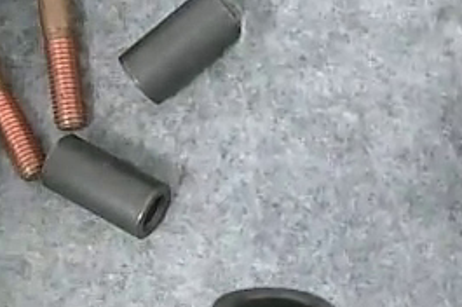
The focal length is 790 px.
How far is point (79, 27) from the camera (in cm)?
24.3
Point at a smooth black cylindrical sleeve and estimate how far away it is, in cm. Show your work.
Location: (199, 30)
Endpoints: (136, 84), (229, 7)
Span in pixels = √((229 − 136)² + (84 − 7)²) = 121 px
True span ≈ 3.4 cm
Depth = focal length × true span / span in pixels = 790 × 3.4 / 121 = 22.2 cm
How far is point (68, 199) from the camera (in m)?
0.240
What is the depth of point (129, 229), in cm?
22.5
